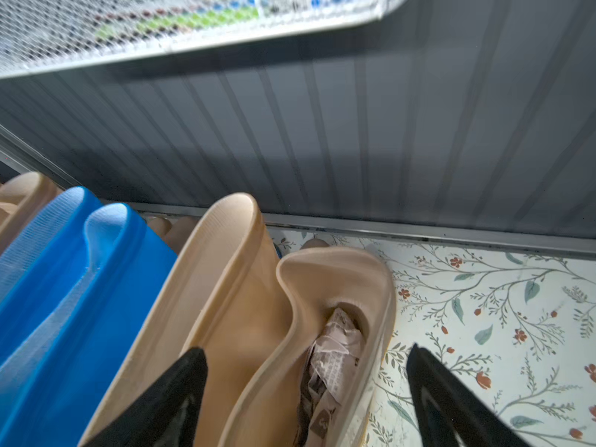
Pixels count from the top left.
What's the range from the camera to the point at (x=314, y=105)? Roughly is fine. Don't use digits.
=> thirty-one centimetres
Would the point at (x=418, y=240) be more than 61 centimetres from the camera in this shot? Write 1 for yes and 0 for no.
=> 0
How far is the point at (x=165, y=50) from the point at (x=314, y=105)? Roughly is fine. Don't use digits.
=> nineteen centimetres
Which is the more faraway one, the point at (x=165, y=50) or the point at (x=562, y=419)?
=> the point at (x=562, y=419)
